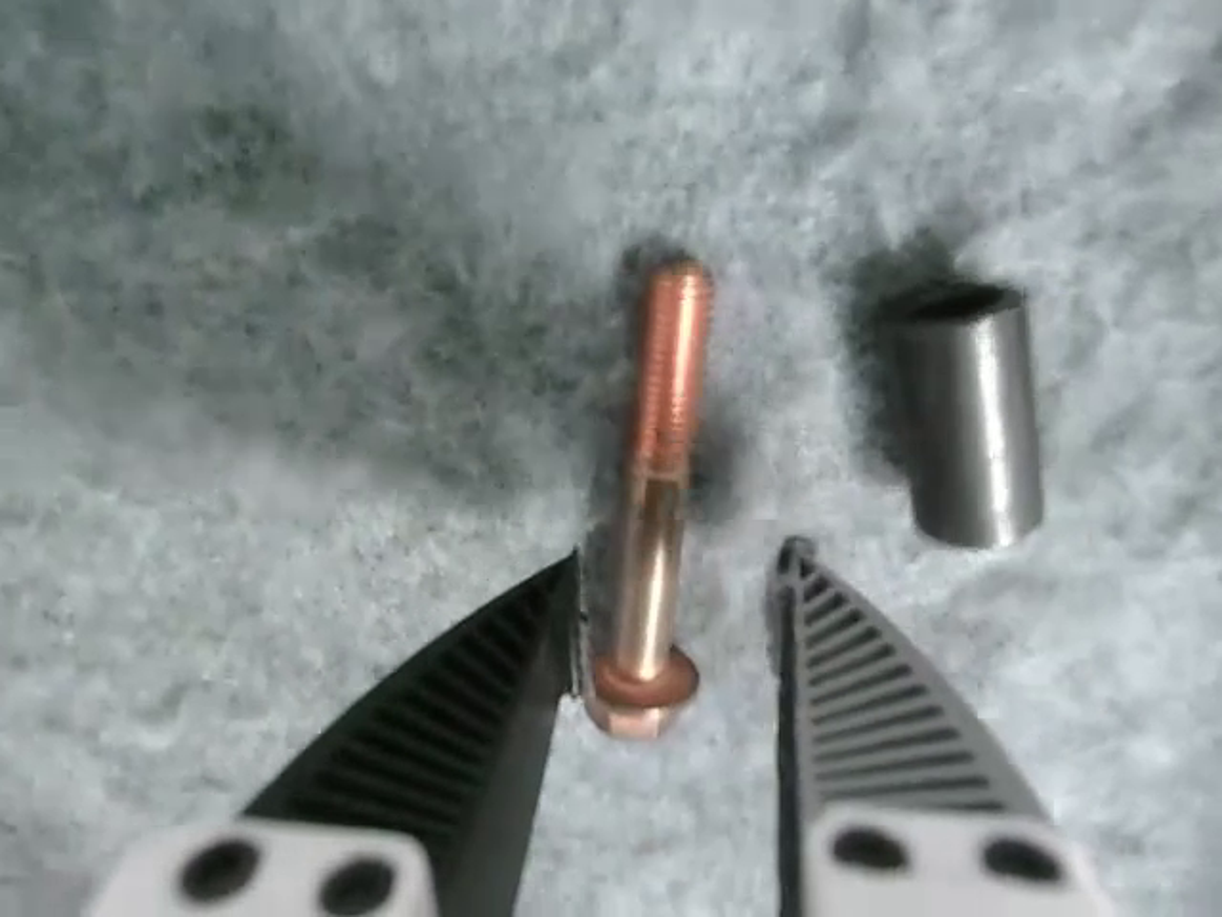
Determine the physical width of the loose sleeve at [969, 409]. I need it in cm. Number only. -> 1.7
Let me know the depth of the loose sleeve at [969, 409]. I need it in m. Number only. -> 0.112
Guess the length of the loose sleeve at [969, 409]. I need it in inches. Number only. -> 1.4
